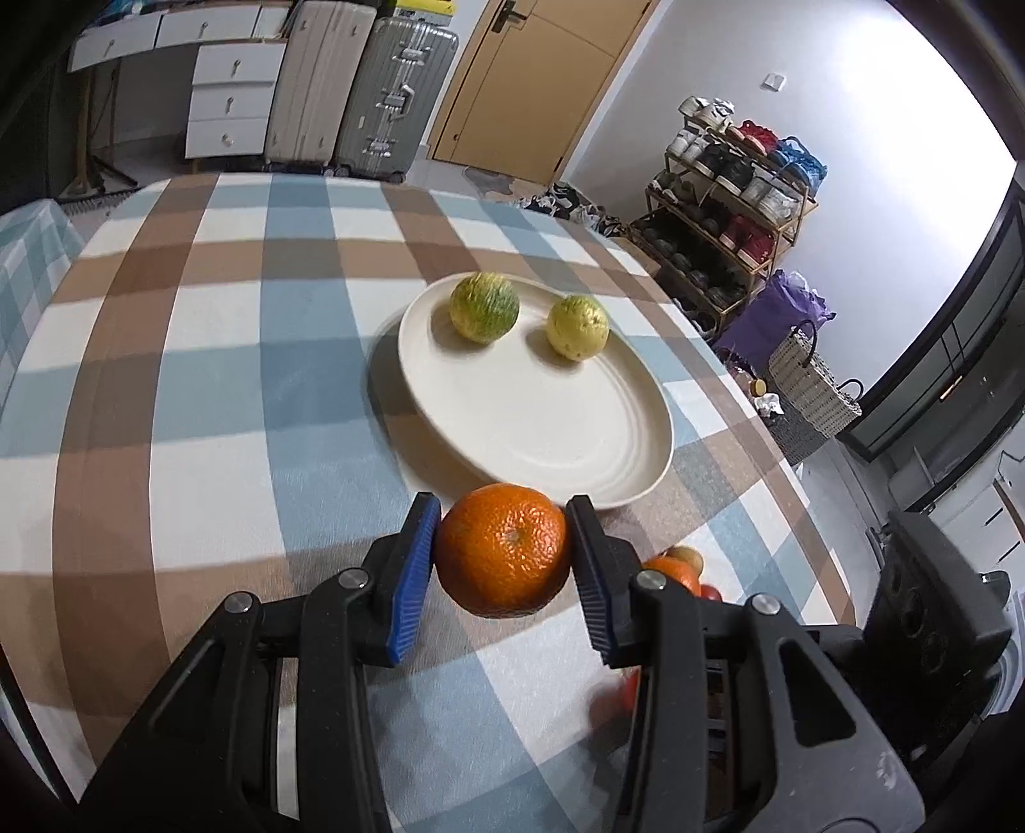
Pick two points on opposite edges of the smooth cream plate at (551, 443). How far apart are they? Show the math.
Real size ≈ 19.3 cm
Edge pixels: (408, 307), (661, 478)
Size in the image = √((661 - 408)² + (478 - 307)²) = 305 px
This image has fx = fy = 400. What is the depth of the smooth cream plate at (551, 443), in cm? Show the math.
Depth = focal length · real size / size in the image = 400 · 19.3 / 305 = 25.3 cm
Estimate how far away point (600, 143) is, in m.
2.11
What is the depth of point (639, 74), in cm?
172.2
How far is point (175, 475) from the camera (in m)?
0.14
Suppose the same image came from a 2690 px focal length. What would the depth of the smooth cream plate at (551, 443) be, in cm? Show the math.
Depth = focal length · real size / size in the image = 2690 · 19.3 / 305 = 170.2 cm
